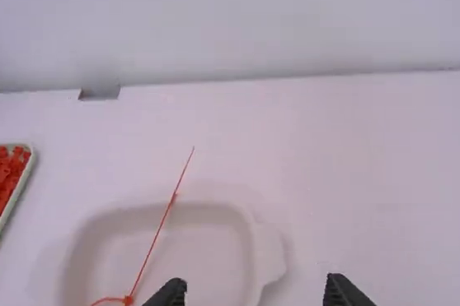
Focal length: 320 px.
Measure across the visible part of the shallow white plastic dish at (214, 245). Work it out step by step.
True size ~ 21.4 cm
Opposite edges: (69, 265), (286, 267)
Size in pixels = sqrt((286 - 69)**2 + (267 - 265)**2) = 217 px
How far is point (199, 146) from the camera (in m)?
0.449
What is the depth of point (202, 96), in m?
0.513
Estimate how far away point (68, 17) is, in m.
0.462
